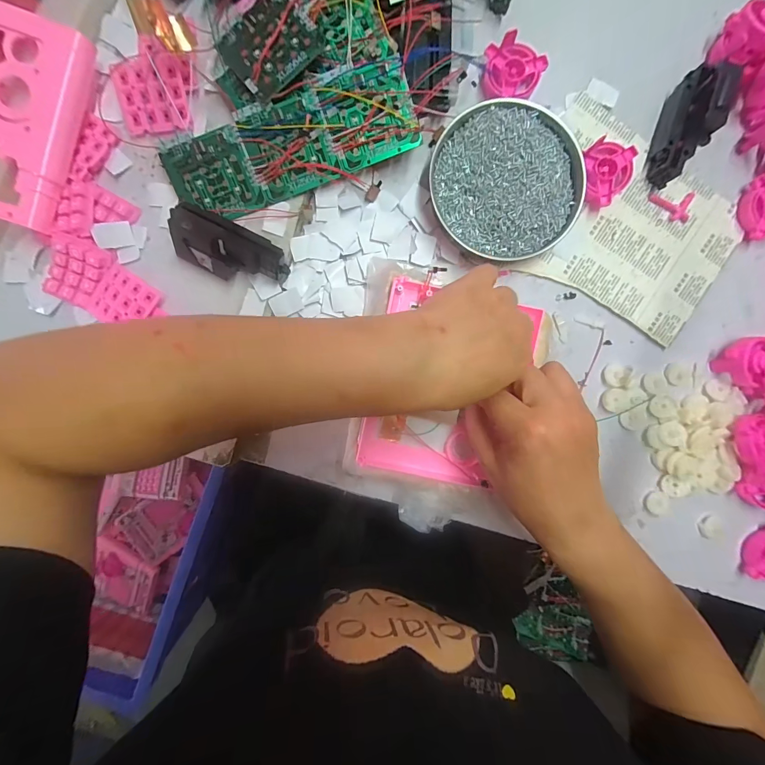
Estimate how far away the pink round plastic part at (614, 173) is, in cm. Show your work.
Opposite edges: (604, 135), (604, 207)
True span ≈ 6.6 cm
Span in the image = 207 - 135 = 72 px
Focal length ≈ 350 px
Distance = focal length * true span / span in the image = 350 * 6.6 / 72 = 32.1 cm
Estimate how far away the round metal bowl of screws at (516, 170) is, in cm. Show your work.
Opposite edges: (506, 98), (506, 263)
True span ≈ 15.1 cm
Span in the image = 263 - 98 = 165 px
Distance = focal length * true span / span in the image = 350 * 15.1 / 165 = 32.0 cm
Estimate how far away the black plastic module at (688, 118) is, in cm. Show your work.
Opposite edges: (741, 67), (646, 180)
True span ≈ 13.2 cm
Span in the image = sqrt((741 - 646)^2 + (180 - 67)^2) = 148 px
Distance = focal length * true span / span in the image = 350 * 13.2 / 148 = 31.2 cm
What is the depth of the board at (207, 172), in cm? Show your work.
Opposite edges: (196, 136), (234, 219)
True span ≈ 8.0 cm
Span in the image = sqrt((234 - 196)^2 + (219 - 136)^2) = 91 px
Distance = focal length * true span / span in the image = 350 * 8.0 / 91 = 30.8 cm
